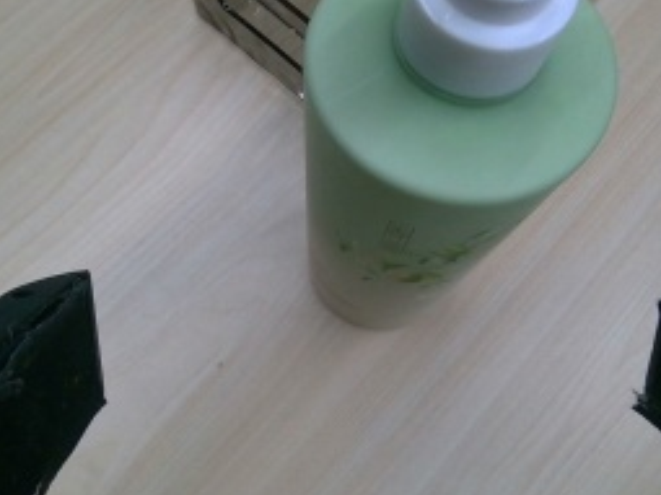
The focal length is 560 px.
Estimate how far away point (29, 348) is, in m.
0.07
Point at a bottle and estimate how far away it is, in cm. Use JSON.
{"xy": [460, 66], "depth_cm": 11.9}
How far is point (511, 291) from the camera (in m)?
0.31
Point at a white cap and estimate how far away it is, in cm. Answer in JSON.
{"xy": [491, 1], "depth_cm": 10.7}
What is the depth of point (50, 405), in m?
0.07
